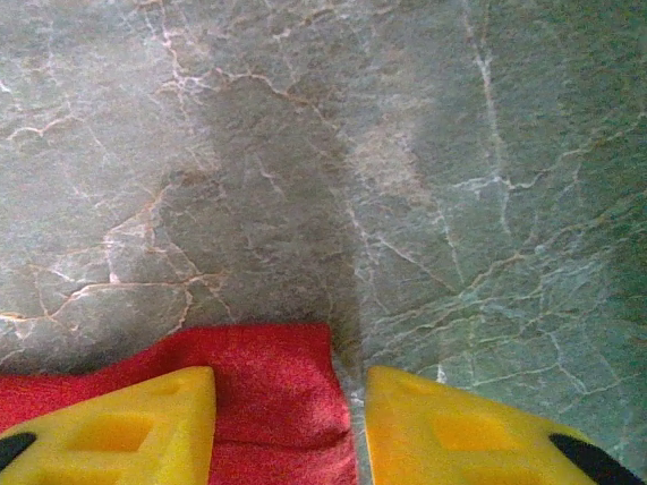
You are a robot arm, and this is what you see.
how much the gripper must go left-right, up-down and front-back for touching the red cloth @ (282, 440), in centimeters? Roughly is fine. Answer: 0 left / 1 down / 0 back
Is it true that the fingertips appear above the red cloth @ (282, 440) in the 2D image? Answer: yes
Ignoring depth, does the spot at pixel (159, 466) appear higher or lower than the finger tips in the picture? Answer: lower
